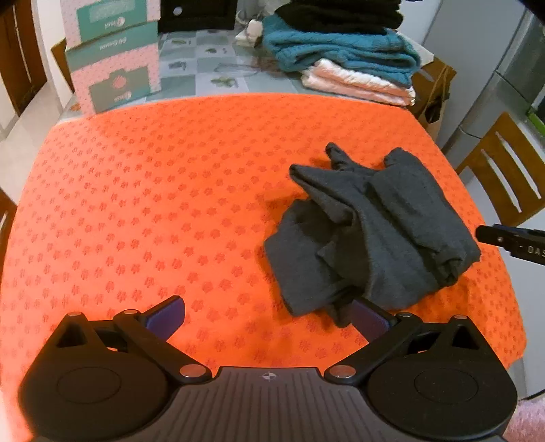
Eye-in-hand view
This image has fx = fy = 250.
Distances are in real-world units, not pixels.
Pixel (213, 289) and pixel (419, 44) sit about 163.6 centimeters from each other.
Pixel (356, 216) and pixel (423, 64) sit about 111.6 centimeters from each other.
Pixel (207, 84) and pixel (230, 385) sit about 52.1 centimeters from each other.
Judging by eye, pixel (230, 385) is 5.4 centimeters from the camera.
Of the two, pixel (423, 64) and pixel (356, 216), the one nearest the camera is pixel (356, 216).
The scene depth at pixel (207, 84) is 43.5 centimeters.
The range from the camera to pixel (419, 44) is 96.2 centimeters.
